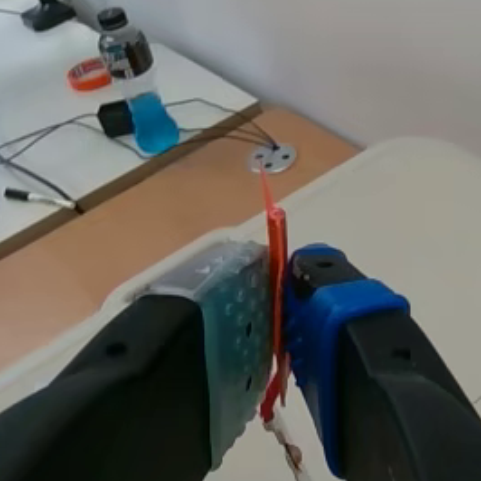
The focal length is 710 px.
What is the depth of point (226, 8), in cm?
115.9
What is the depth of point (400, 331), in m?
0.099
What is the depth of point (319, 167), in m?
1.041
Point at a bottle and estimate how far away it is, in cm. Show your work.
Location: (123, 46)
Edges: (107, 9), (165, 149)
Size in the image = sqrt((165 - 107)**2 + (149 - 9)**2) = 152 px
True size ~ 22.6 cm
Depth = focal length * true size / size in the image = 710 * 22.6 / 152 = 105.6 cm
